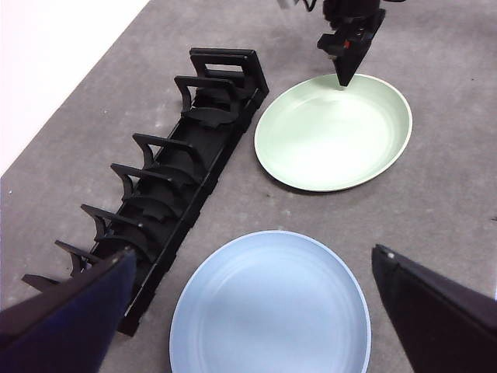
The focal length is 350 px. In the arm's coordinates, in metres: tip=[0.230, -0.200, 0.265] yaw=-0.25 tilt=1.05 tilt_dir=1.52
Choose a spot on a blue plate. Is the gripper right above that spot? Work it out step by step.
Blue plate: pixel (272, 302)
Where the gripper would land: below the picture
Offset right in the picture ~ -0.064 m
Offset up in the picture ~ 0.072 m
Picture right, in the arm's axes = (cos(yaw), sin(yaw)) = (cos(-0.25), sin(-0.25)) = (0.969, -0.247)
Picture up, in the arm's axes = (-sin(yaw), cos(yaw)) = (0.247, 0.969)
Move = offset right * picture right + offset up * picture up = -0.064 * (0.969, -0.247) + 0.072 * (0.247, 0.969) = (-0.044, 0.086) m
Goal = tip + move = (0.230, -0.200) + (-0.044, 0.086) = (0.186, -0.114) m
Distance to move = sqrt((-0.044)**2 + 0.086**2) = 0.097 m
Lined up (within 0.02 m)? 0.097 >= 0.02, so no
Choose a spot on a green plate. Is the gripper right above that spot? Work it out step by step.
Green plate: pixel (334, 133)
Where the gripper would land: below the picture
Offset right in the picture ~ 0.033 m
Offset up in the picture ~ 0.288 m
Picture right, in the arm's axes = (cos(yaw), sin(yaw)) = (cos(-0.25), sin(-0.25)) = (0.969, -0.247)
Picture up, in the arm's axes = (-sin(yaw), cos(yaw)) = (0.247, 0.969)
Move = offset right * picture right + offset up * picture up = 0.033 * (0.969, -0.247) + 0.288 * (0.247, 0.969) = (0.103, 0.271) m
Goal = tip + move = (0.230, -0.200) + (0.103, 0.271) = (0.333, 0.071) m
Distance to move = sqrt(0.103**2 + 0.271**2) = 0.290 m
Lined up (within 0.02 m)? 0.290 >= 0.02, so no
